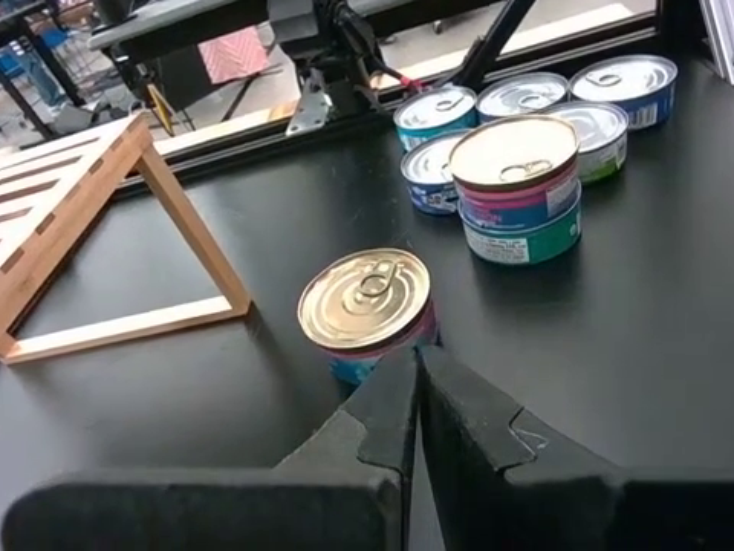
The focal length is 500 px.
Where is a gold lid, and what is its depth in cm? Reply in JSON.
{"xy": [364, 297], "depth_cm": 31.2}
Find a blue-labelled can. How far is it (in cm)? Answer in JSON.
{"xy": [436, 114], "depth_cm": 49.8}
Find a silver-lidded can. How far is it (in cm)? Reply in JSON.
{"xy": [528, 92], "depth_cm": 47.2}
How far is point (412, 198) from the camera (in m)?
0.438
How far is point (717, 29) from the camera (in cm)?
44.6
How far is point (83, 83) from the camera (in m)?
4.233
